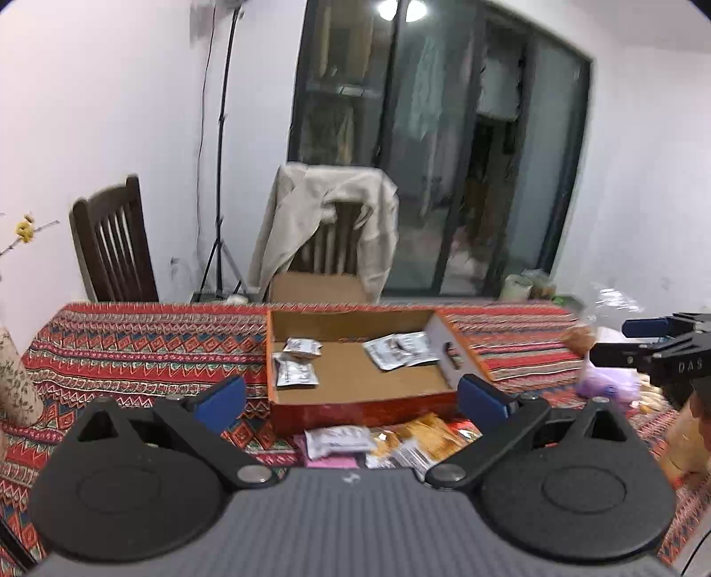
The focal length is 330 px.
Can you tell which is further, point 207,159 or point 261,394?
point 207,159

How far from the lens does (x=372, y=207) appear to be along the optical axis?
1.281 metres

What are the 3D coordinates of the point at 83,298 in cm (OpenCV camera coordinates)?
(-70.1, 0.7, 65.5)

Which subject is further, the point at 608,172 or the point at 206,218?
the point at 608,172

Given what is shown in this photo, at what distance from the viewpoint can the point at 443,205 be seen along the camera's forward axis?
223.9cm

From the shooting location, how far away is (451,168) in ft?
6.985

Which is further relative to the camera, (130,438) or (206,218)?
(206,218)

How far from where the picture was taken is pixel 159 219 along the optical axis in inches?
46.07

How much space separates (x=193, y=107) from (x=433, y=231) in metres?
1.769

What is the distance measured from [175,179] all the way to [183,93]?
41.6 cm

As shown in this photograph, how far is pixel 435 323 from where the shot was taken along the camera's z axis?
62.6 cm

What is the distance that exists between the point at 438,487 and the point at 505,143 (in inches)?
124.64

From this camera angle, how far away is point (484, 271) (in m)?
2.620

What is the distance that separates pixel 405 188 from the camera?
2.217 metres

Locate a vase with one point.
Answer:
(16,377)

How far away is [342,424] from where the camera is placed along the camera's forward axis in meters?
0.412

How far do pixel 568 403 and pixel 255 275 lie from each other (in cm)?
121.7

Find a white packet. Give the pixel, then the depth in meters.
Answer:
(340, 440), 0.379 meters

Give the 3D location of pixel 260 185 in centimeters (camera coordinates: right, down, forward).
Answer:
(-51.0, -61.4, 171.9)
